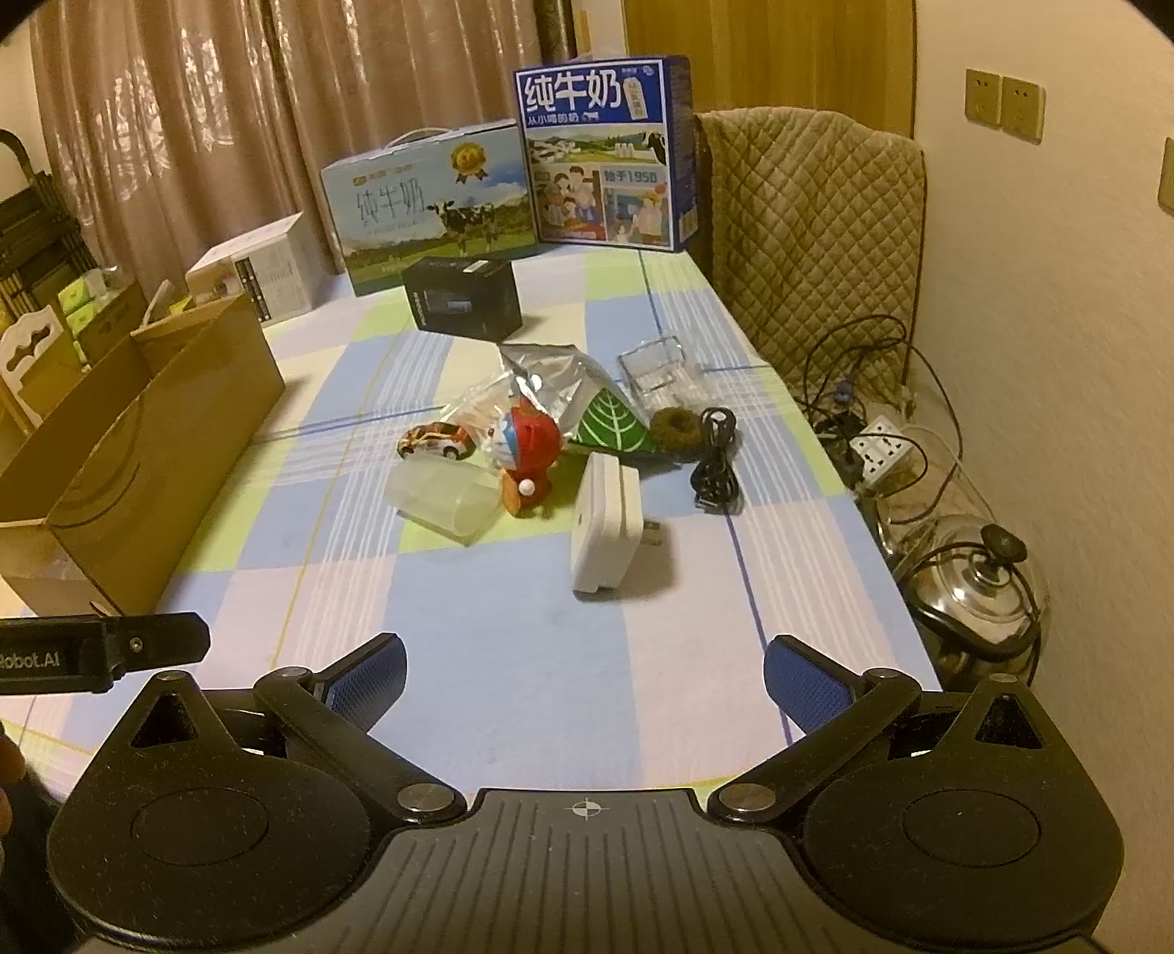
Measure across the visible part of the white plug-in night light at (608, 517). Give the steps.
Actual size ~ 7.4 cm
Edge pixels: (599, 591), (617, 458)
Size in pixels = sqrt((617 - 599)**2 + (591 - 458)**2) = 134 px
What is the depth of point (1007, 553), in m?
0.410
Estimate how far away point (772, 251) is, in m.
0.750
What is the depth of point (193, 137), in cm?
107.6
